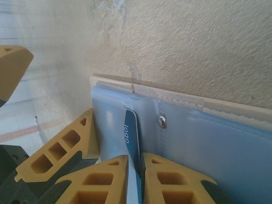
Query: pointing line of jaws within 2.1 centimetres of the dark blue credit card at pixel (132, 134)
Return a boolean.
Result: True
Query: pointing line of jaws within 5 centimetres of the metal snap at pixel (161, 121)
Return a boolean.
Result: True
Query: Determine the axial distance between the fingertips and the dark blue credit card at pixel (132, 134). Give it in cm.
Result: 1.1
